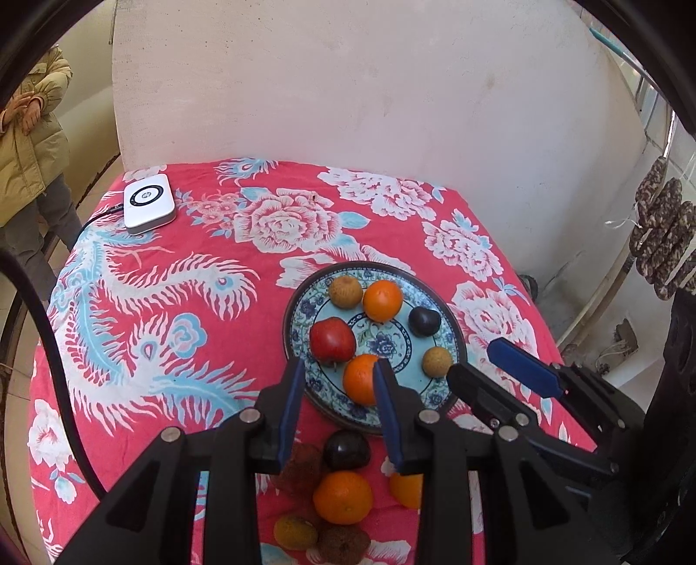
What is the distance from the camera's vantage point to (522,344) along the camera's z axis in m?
0.243

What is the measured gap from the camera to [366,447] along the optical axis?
0.455ft

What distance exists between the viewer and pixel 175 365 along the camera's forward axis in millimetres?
156

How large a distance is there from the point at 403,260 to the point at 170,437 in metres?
0.257

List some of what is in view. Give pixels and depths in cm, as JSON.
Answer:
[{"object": "brown fruit", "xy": [345, 291], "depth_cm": 20.0}, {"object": "orange", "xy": [360, 379], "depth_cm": 15.5}, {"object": "plate", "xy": [300, 343], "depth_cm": 18.2}, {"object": "red apple", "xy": [332, 340], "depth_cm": 16.6}, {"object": "dark plum", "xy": [424, 322], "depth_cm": 20.2}, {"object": "dark fruit", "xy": [347, 450], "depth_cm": 13.4}]

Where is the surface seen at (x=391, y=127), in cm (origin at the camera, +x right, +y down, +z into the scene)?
(7.9, -24.2, 31.9)

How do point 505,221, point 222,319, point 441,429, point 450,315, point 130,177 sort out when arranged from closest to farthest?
point 441,429 → point 222,319 → point 450,315 → point 130,177 → point 505,221

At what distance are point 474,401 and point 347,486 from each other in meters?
0.079

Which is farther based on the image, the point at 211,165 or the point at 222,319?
the point at 211,165

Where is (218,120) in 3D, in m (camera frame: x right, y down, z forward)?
(-0.150, -0.225, 0.259)

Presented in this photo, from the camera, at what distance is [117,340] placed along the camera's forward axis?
0.151m

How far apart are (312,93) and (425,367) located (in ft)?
1.082

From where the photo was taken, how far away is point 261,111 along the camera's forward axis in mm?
267

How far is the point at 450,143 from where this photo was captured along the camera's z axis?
0.347 m

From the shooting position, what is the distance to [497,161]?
0.381 metres

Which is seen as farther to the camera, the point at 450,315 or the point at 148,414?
the point at 450,315

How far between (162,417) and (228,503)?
0.425 feet

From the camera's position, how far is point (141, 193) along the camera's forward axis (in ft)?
0.736
